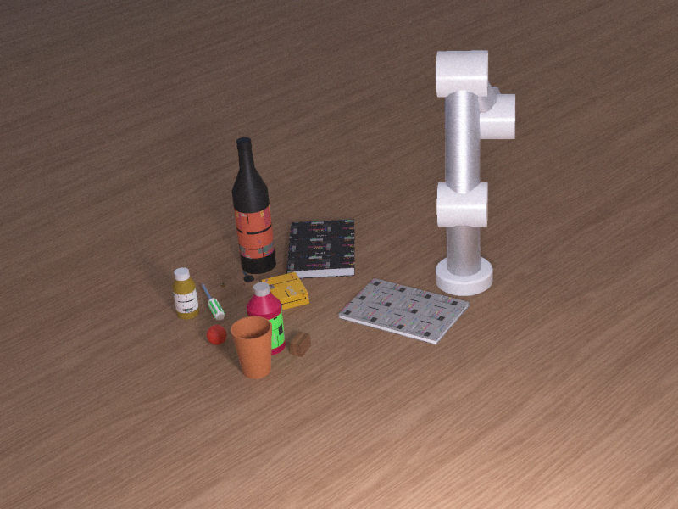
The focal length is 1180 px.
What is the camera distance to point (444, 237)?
2.639 m

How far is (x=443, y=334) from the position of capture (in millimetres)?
2313

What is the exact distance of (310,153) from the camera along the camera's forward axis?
10.008 feet

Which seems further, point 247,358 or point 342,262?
point 342,262

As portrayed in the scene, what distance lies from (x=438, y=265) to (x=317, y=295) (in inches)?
10.25

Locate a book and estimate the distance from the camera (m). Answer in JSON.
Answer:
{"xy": [404, 310], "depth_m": 2.378}

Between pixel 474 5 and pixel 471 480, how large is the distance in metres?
2.328

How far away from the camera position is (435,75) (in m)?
3.443

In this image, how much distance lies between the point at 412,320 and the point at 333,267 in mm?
254

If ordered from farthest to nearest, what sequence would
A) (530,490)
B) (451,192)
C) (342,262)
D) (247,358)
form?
(342,262)
(451,192)
(247,358)
(530,490)

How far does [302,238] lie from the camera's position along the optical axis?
2.635 meters

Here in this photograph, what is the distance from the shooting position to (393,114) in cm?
322.3

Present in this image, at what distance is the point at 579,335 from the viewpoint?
228.0 cm

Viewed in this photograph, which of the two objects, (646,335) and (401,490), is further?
(646,335)

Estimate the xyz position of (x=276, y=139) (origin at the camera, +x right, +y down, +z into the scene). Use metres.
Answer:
(-0.165, -0.305, 3.140)

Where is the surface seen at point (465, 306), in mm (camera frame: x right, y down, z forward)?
(255, 105, 2378)

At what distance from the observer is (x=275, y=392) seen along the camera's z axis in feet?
7.195

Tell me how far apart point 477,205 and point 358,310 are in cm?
31.9

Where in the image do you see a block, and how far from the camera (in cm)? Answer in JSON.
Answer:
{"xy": [300, 343], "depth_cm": 227.3}
